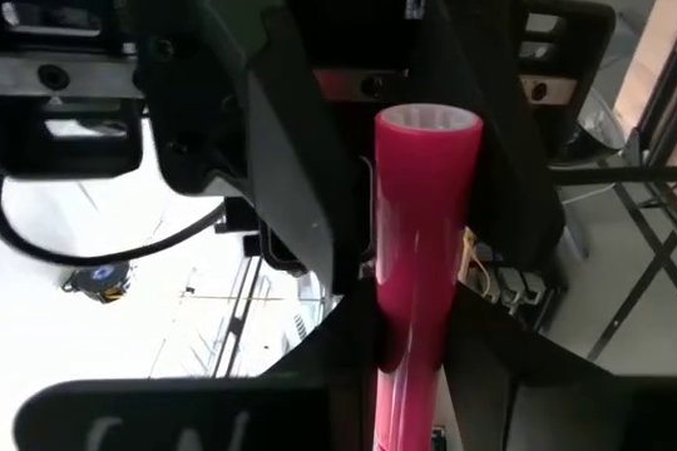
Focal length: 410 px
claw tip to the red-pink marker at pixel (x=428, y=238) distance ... 0.039 meters.
